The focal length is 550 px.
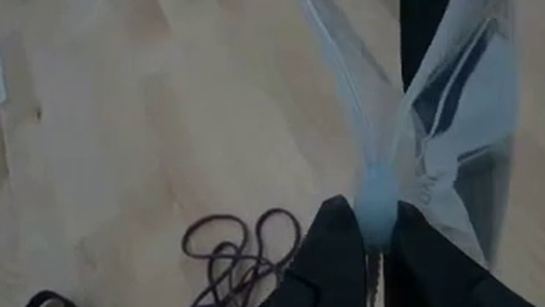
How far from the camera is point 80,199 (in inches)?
15.91

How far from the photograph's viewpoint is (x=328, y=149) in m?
0.331

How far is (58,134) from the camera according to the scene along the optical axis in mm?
443

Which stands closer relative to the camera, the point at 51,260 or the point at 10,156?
the point at 51,260

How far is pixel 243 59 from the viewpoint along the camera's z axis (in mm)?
388

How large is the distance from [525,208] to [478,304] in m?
0.228

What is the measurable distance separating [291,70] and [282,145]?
55mm

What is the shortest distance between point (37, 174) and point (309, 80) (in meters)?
0.227

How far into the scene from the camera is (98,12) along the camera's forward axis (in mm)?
483

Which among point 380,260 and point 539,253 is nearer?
point 380,260

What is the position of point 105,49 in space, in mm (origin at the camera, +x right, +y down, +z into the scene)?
(-137, -86, 459)

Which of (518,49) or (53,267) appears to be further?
(53,267)

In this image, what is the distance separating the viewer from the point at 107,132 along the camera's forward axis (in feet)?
1.374

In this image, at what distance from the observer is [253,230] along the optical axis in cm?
33.1

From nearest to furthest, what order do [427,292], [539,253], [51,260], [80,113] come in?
[427,292] < [539,253] < [51,260] < [80,113]

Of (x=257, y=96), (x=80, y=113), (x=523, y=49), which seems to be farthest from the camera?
(x=80, y=113)

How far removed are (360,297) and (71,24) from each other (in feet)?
1.588

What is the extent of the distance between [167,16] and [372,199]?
1.246ft

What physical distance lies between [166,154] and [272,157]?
8.4cm

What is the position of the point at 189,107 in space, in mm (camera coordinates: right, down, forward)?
(-58, -33, 393)

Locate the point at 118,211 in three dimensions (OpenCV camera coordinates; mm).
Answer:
(-104, 39, 383)

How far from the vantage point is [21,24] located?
0.527m

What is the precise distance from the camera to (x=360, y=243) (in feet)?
0.271
